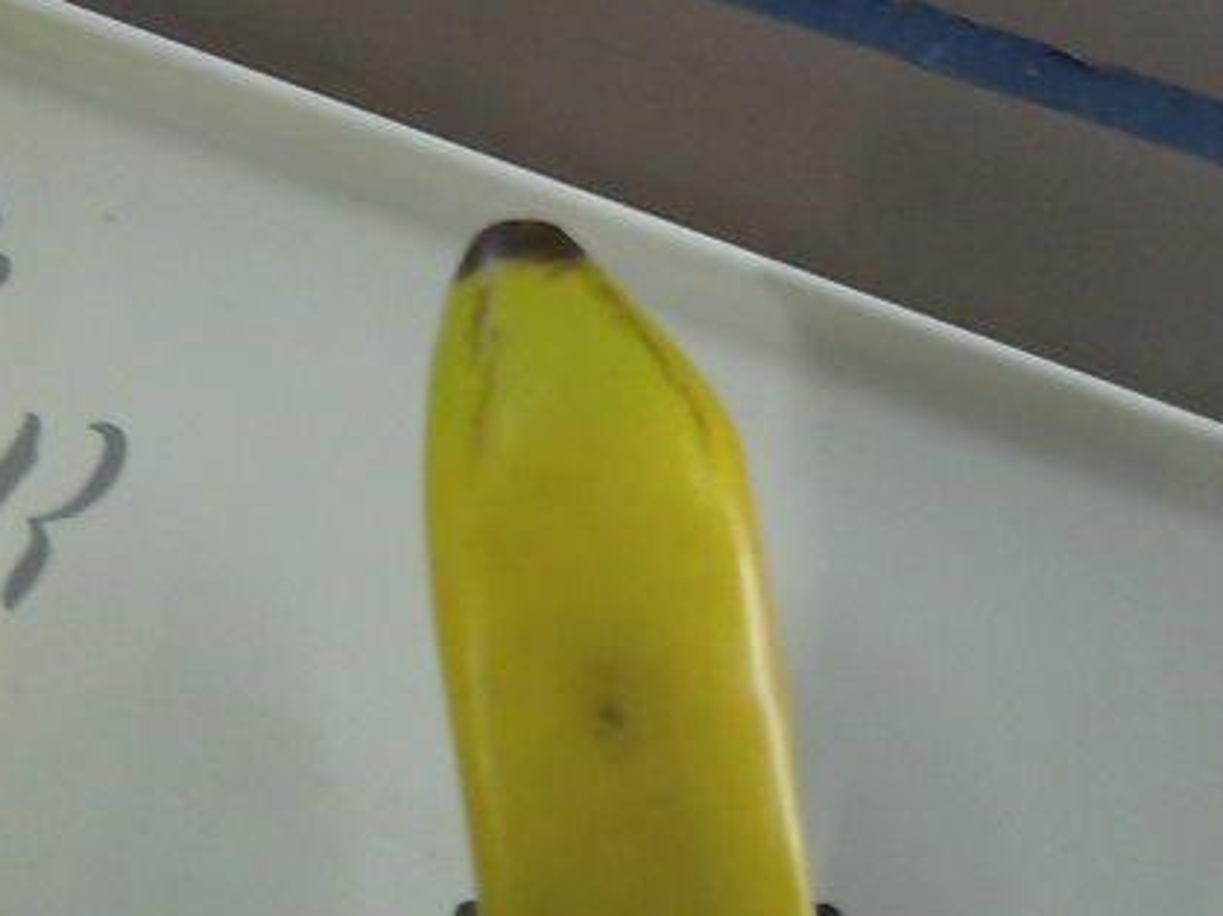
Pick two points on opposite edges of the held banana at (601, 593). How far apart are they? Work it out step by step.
True size ≈ 3.4 cm
Opposite edges: (438, 616), (762, 571)
Apparent size = √((762 - 438)² + (616 - 571)²) = 327 px
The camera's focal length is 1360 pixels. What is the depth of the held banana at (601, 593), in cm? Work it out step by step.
Depth = focal length × true size / apparent size = 1360 × 3.4 / 327 = 14.1 cm
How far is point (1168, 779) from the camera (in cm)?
20.4
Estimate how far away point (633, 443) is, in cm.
13.9
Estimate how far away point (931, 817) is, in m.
0.202
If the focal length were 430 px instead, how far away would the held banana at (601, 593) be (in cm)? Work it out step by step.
Depth = focal length × true size / apparent size = 430 × 3.4 / 327 = 4.5 cm
